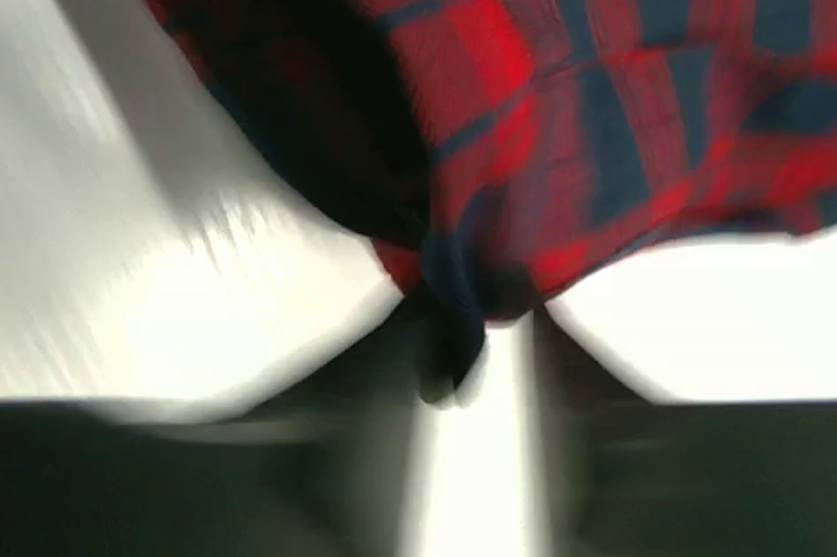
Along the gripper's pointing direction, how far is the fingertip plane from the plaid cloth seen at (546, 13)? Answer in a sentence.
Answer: Along the gripper's pointing direction, the plaid cloth seen at (546, 13) lies ahead of the fingertips by 10.1 centimeters.
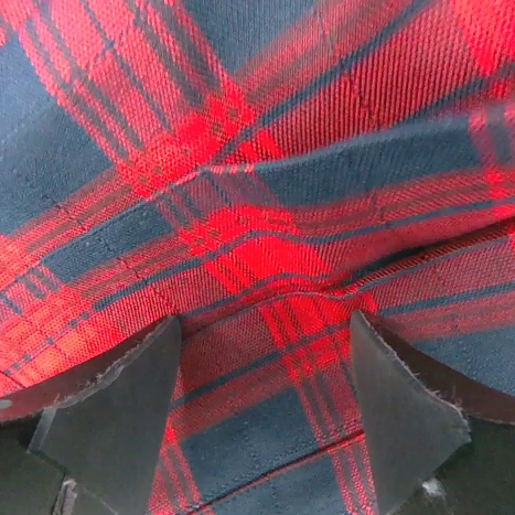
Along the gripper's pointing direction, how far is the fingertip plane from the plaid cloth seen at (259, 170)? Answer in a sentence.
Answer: Along the gripper's pointing direction, the plaid cloth seen at (259, 170) lies ahead of the fingertips by 1.8 centimeters.
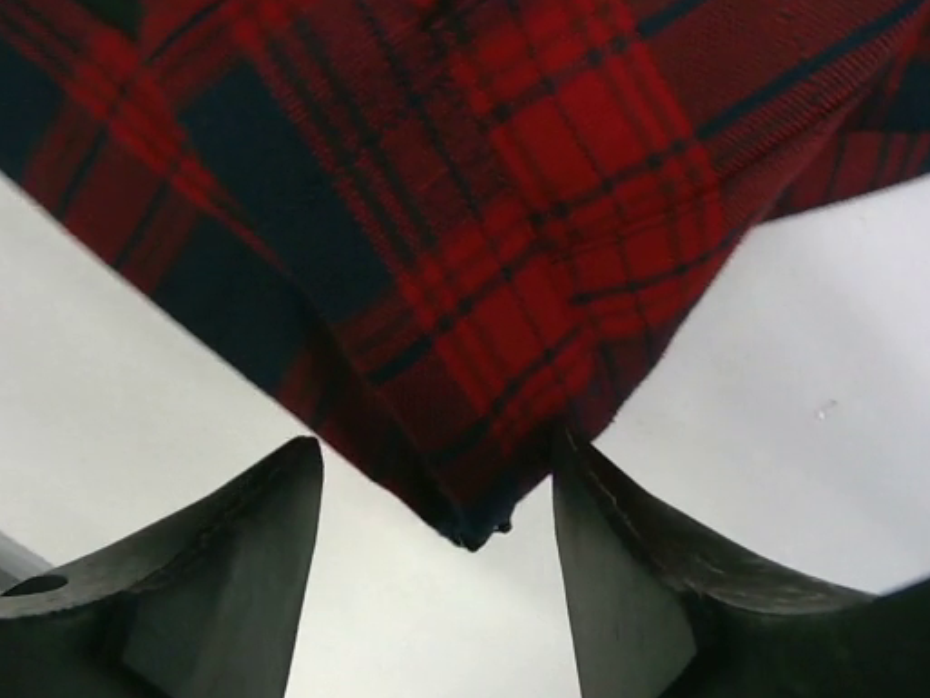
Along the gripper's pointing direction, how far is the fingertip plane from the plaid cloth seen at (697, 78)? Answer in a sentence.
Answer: Along the gripper's pointing direction, the plaid cloth seen at (697, 78) lies ahead of the fingertips by 4.8 centimeters.
